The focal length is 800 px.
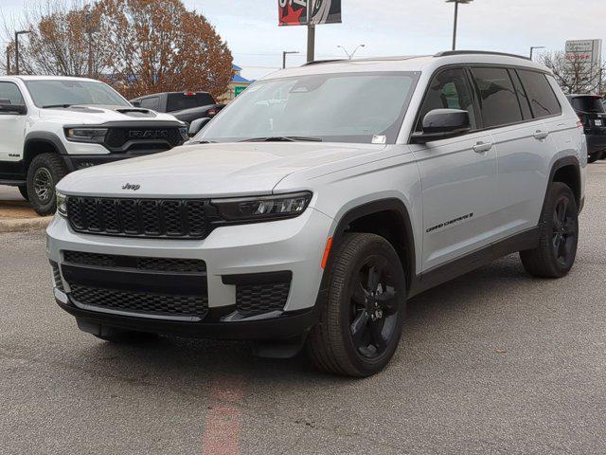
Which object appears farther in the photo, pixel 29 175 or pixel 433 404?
pixel 29 175

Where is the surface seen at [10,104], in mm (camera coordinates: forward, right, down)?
(10820, -3933, -1651)

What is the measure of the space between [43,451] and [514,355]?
107 inches

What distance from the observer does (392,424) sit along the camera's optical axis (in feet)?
12.3

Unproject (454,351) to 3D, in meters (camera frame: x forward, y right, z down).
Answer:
(4.88, 0.92, 0.75)

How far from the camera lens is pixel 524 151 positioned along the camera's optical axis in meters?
6.05

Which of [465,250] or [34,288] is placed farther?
[34,288]

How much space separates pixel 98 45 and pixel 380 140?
37.1 metres

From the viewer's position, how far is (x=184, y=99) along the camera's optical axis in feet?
63.2

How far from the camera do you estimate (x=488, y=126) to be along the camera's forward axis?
5.76 m

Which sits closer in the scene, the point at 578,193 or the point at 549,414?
the point at 549,414

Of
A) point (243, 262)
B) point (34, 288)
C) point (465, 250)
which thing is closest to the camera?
point (243, 262)

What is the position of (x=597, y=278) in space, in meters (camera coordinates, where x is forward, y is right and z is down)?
(6.83, 2.51, 0.43)

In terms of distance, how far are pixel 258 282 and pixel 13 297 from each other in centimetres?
331

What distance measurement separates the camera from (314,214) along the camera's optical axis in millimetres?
3934

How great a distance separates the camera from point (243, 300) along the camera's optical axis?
3906mm

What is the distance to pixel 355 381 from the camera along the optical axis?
4328 mm

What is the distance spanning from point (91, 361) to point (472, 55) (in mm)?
3451

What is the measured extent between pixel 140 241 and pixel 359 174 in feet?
3.97

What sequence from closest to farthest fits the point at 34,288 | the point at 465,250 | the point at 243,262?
the point at 243,262, the point at 465,250, the point at 34,288

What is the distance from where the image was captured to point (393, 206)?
452cm

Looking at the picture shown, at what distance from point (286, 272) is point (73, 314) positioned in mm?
1361

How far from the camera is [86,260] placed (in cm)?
425
